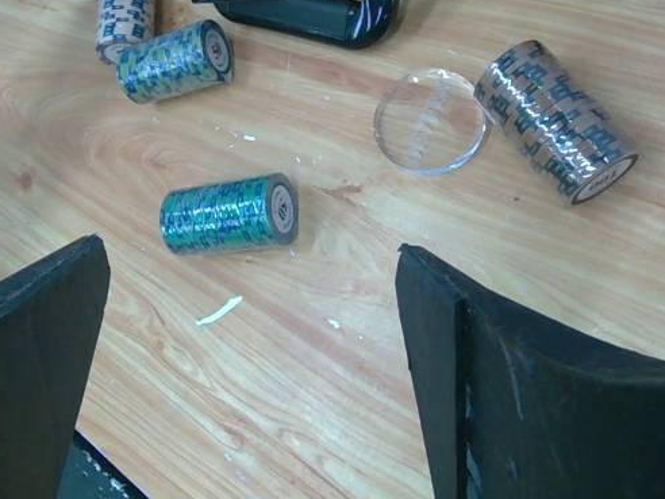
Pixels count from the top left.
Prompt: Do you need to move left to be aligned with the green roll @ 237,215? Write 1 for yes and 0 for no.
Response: 1

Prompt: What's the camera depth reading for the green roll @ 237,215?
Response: 0.303m

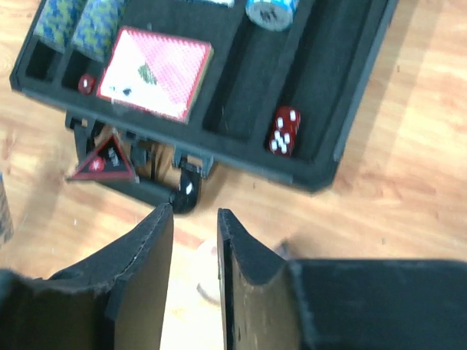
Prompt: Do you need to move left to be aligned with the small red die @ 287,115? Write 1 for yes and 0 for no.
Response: 0

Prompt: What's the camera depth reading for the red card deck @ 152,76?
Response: 0.277m

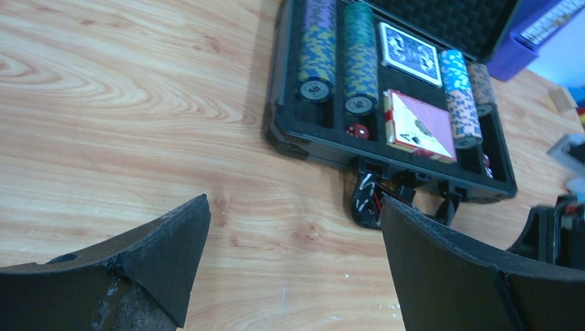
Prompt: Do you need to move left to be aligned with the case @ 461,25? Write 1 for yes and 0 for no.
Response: 0

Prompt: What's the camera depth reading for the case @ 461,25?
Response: 0.441m

